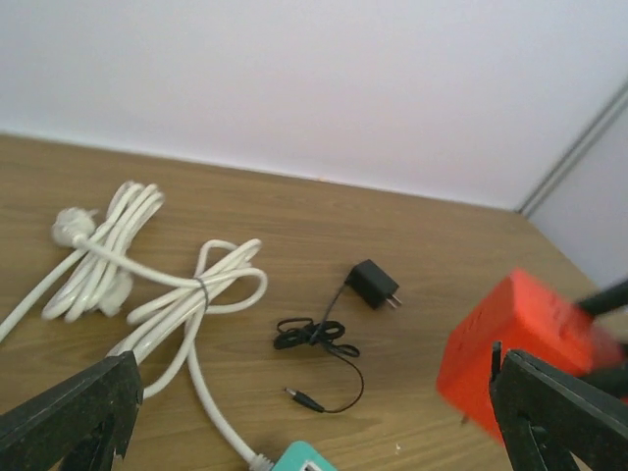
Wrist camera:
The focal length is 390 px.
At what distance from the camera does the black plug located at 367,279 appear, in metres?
Around 0.428 metres.

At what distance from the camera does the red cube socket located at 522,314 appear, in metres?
Around 0.162 metres.

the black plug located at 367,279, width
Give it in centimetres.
About 3.9 centimetres, judging by the image.

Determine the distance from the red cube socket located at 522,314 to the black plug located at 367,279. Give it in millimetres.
Somewhere around 268 millimetres.

